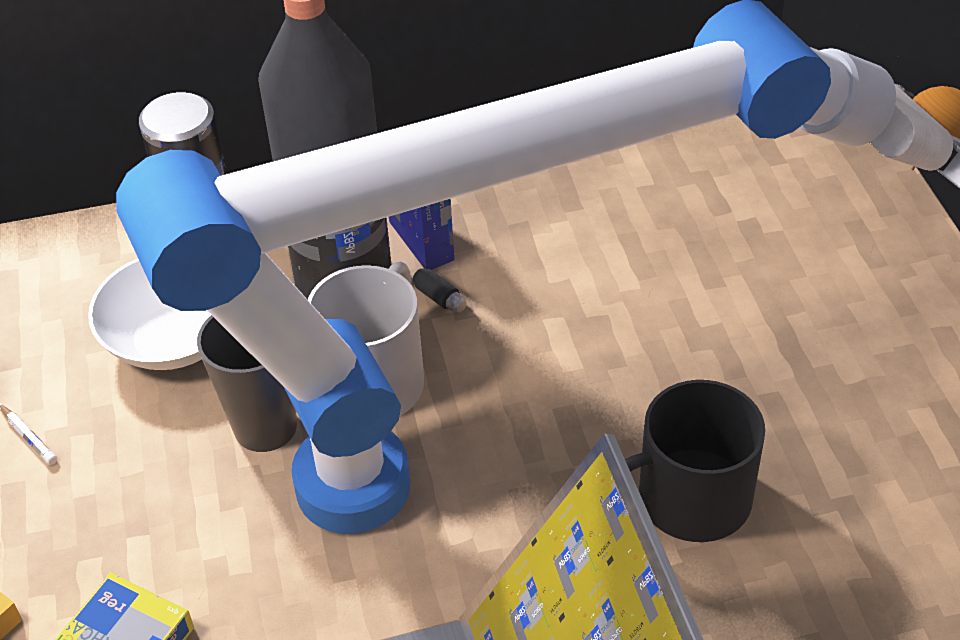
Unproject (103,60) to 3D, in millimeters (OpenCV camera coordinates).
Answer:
(-389, -268, 1515)

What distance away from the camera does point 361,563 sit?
3.659ft

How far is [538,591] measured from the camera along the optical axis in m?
0.987

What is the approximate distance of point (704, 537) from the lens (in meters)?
1.114

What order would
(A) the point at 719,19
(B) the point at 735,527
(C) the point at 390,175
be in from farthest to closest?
(B) the point at 735,527 > (A) the point at 719,19 > (C) the point at 390,175

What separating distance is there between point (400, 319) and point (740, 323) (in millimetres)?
296

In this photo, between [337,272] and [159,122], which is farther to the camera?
[159,122]

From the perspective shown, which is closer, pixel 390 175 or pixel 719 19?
pixel 390 175

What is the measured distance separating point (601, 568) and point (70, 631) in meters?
0.397

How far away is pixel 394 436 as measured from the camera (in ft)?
3.787

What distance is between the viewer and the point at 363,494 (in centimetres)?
111.6

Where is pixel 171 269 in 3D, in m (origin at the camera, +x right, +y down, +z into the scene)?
(-0.183, -0.030, 0.871)

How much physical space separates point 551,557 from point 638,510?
0.311ft

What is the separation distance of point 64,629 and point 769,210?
0.724 meters

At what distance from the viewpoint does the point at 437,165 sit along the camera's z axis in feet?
3.071

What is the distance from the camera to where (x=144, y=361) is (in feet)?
3.951

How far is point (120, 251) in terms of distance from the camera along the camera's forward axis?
135.4 centimetres
